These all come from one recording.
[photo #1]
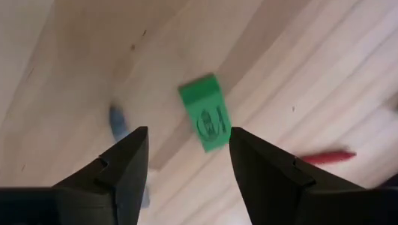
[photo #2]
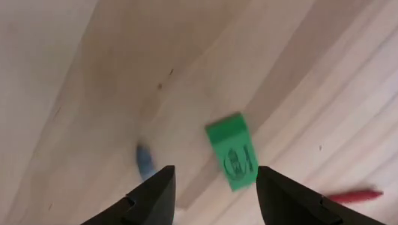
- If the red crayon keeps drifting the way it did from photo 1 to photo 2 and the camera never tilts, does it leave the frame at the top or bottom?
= bottom
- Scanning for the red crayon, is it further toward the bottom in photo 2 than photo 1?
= yes
